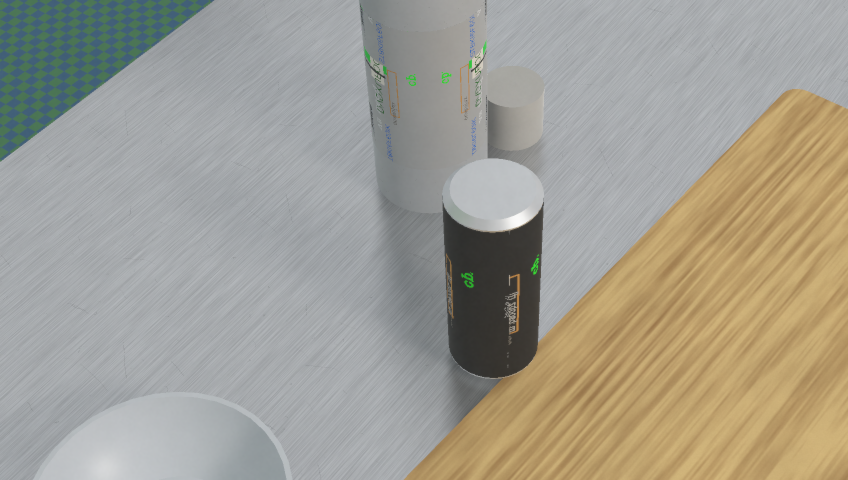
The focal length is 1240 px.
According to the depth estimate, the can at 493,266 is 65 cm from the camera.
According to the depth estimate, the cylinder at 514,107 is 83 cm from the camera.
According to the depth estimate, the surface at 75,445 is 67 cm from the camera.
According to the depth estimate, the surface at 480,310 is 68 cm from the camera.
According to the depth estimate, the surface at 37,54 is 230 cm from the camera.
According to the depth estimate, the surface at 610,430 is 70 cm from the camera.
